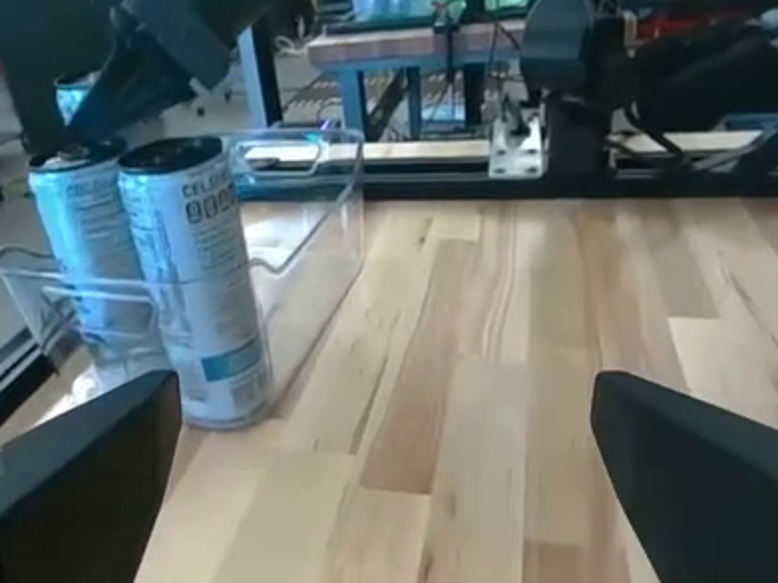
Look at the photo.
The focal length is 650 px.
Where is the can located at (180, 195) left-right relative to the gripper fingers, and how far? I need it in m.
left 0.09 metres
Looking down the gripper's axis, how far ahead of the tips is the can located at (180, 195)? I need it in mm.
roughly 208 millimetres
